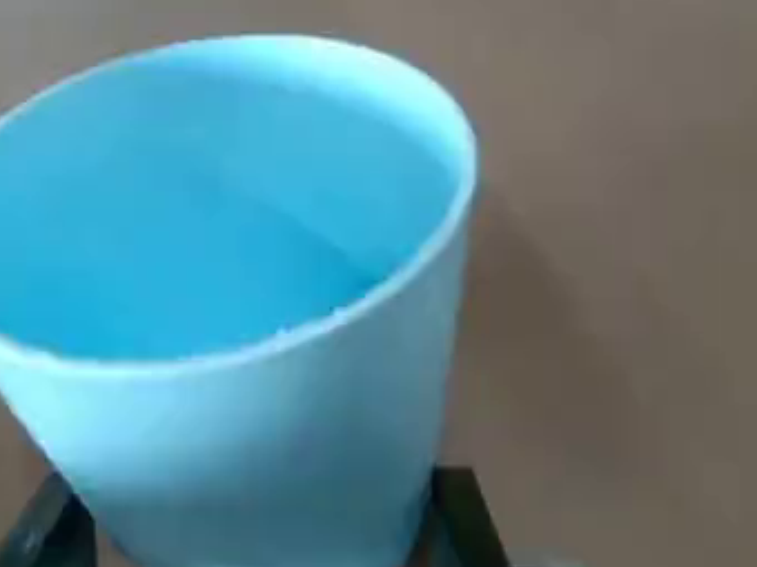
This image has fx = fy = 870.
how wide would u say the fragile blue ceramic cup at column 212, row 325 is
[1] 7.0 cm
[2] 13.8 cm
1
